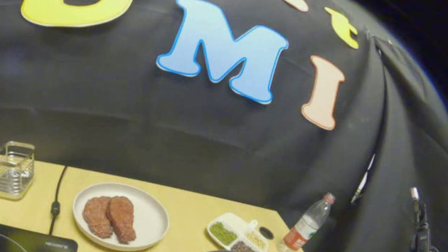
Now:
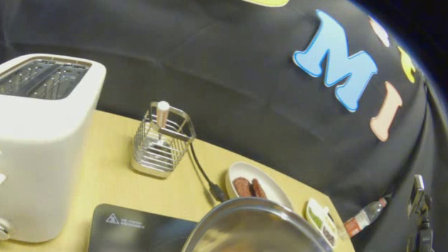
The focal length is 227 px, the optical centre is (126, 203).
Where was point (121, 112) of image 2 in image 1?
hidden
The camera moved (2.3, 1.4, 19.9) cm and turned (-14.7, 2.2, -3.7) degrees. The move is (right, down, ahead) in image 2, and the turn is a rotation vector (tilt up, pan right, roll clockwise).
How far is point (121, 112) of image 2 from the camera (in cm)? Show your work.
Same point in image 1: hidden, so can't triangulate
Depth by eye ≈ 47.6 cm
